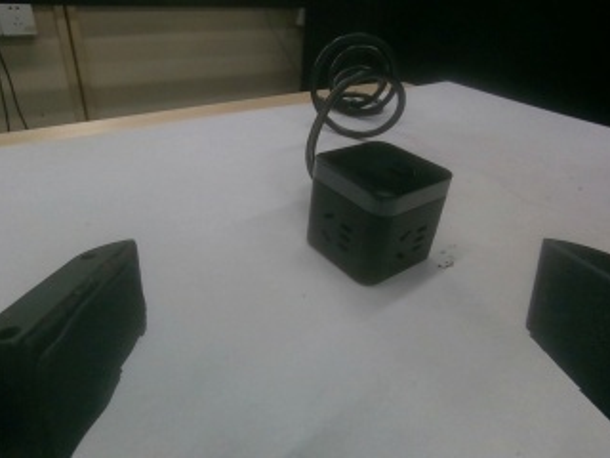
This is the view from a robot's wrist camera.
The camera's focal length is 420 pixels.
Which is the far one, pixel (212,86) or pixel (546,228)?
pixel (212,86)
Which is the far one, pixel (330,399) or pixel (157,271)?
pixel (157,271)
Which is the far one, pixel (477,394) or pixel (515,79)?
pixel (515,79)
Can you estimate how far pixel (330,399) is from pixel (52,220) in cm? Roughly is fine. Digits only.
21
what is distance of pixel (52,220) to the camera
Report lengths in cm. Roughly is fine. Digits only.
26
